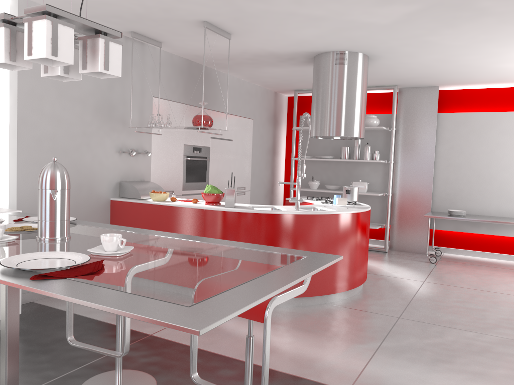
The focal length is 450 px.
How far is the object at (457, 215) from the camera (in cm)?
636.5
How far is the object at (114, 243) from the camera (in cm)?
135.3
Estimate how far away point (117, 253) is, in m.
1.353
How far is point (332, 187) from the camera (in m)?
7.422
